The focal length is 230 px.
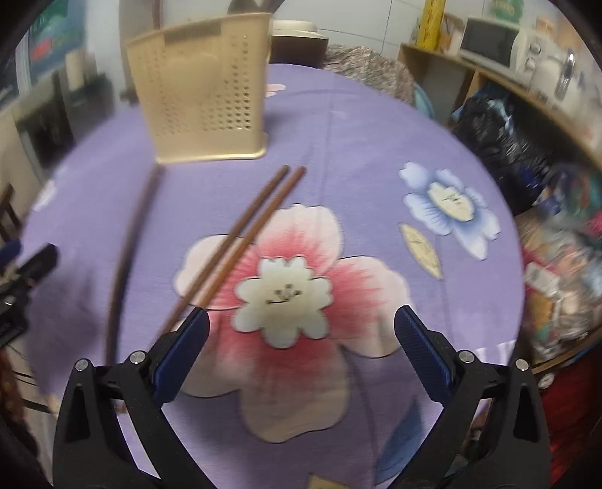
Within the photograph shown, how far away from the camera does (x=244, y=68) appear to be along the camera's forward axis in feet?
0.502

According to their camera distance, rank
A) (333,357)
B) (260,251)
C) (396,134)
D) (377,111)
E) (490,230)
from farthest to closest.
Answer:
(377,111) > (396,134) > (490,230) > (260,251) > (333,357)

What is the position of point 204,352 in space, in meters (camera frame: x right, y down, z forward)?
(-0.057, 0.065, 0.117)

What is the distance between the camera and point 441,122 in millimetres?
886

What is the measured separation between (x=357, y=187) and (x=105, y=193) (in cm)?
28.0

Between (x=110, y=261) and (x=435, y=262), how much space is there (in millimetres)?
272

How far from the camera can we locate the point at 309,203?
19.7cm

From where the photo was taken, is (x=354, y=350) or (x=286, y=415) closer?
(x=286, y=415)

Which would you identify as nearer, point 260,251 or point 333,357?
point 333,357

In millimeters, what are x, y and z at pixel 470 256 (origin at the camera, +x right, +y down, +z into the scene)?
(160, 13, 177)

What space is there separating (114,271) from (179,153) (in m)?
0.146

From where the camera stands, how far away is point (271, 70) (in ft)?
1.513

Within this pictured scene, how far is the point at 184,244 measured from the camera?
0.161 metres

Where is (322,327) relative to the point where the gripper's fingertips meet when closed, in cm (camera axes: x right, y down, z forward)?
(1.1, 1.5, 0.5)

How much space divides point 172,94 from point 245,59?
77 millimetres

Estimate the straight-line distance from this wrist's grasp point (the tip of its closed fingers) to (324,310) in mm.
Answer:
19

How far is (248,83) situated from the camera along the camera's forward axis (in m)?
0.165

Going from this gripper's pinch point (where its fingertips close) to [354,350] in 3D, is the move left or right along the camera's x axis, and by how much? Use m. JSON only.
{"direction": "right", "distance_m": 0.030}

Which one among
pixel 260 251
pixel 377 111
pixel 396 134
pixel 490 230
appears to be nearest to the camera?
pixel 260 251

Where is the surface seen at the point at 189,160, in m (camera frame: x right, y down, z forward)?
(-0.125, -0.092, 0.225)

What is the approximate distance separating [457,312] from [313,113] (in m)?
0.328

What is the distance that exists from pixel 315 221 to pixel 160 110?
0.627ft

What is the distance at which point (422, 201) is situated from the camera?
21.6cm

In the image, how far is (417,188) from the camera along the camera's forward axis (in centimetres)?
22.9

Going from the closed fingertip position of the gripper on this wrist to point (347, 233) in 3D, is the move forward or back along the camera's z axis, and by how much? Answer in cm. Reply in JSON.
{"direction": "forward", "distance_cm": 5.2}

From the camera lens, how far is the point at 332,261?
0.164 metres
